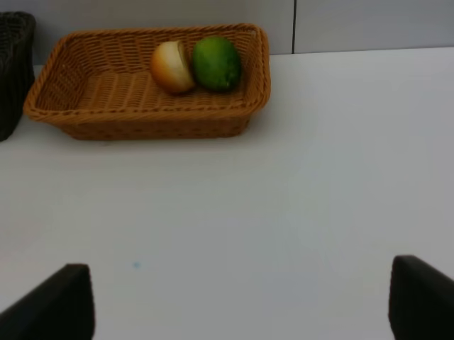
Looking at the green fruit, how wide is it? Reply in plain English.
=> About 6.0 cm.
What's the overall length of the tan basket at (x=95, y=90)? Reply in plain English.
=> My estimate is 27.7 cm.
